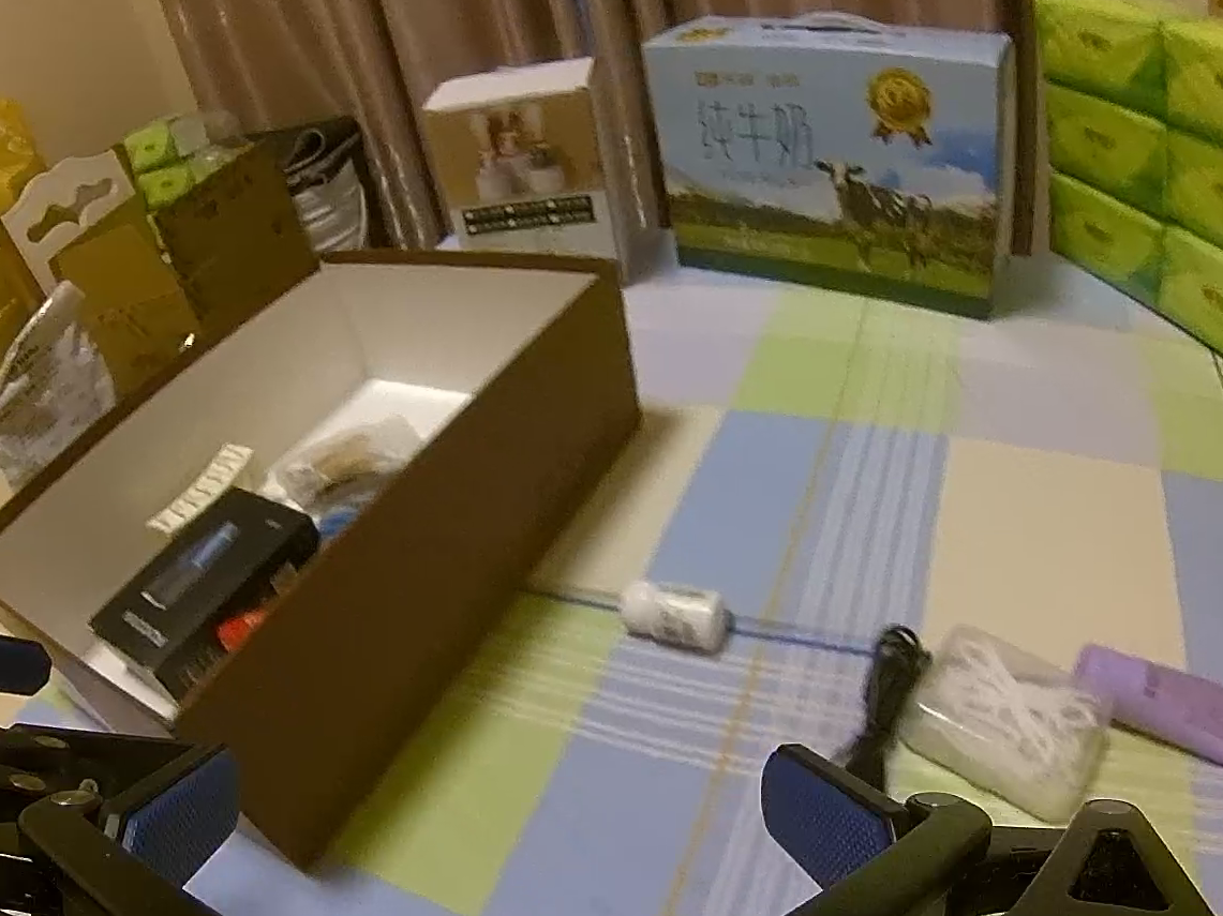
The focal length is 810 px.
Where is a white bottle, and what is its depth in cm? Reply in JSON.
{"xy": [673, 616], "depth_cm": 36.9}
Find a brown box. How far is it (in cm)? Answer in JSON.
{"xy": [398, 566], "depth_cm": 33.6}
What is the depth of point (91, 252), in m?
1.104
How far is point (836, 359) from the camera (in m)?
0.509
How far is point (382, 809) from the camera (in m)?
0.349
